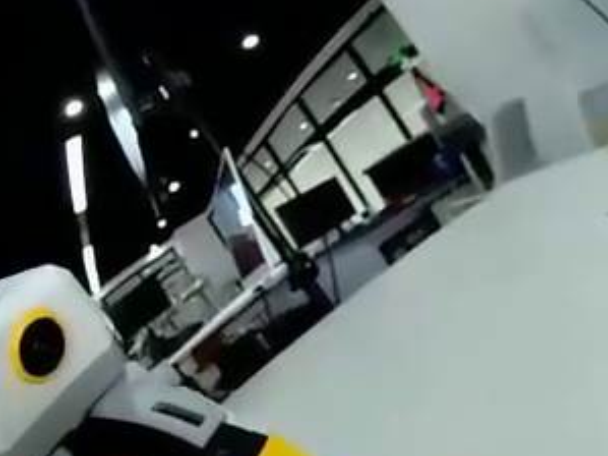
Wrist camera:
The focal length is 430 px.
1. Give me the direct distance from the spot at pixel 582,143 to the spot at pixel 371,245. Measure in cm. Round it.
119 cm
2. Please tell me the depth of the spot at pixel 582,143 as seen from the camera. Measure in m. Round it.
1.80 m
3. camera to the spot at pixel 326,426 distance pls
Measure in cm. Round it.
31 cm
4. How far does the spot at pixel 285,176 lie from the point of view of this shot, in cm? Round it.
459 cm
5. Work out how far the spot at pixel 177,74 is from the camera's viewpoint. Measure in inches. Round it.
36 in
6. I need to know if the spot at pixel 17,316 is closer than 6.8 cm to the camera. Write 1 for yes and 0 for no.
0
